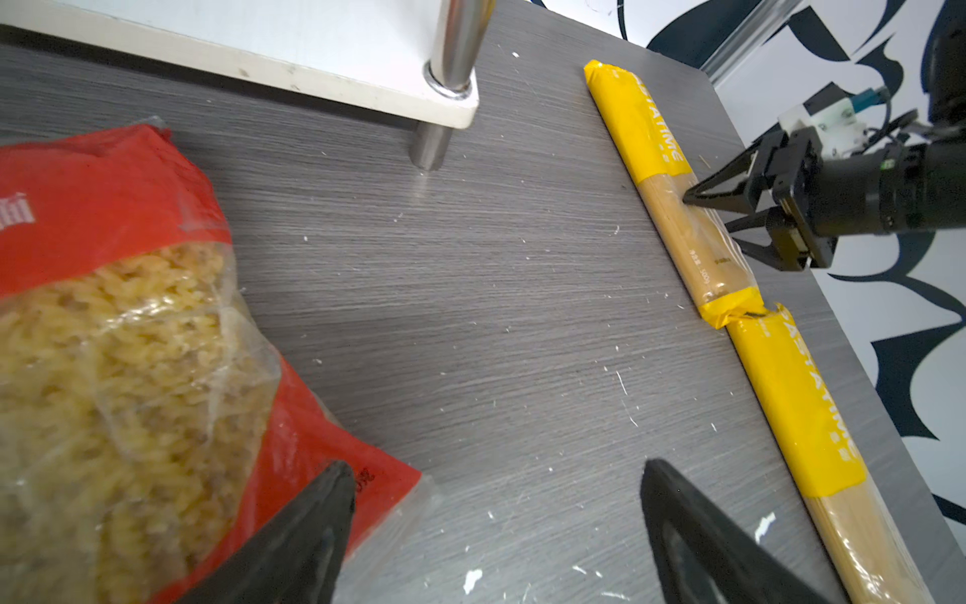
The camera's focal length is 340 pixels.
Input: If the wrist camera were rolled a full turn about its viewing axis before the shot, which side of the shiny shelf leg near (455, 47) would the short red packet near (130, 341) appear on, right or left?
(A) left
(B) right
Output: A
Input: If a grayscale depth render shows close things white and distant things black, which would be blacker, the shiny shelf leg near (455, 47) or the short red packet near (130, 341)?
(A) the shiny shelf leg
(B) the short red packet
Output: A
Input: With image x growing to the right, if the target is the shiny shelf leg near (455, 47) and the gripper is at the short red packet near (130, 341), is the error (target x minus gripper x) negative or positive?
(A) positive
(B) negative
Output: A
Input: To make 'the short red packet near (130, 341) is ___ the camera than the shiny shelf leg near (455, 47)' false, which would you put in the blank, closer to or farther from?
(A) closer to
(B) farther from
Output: B
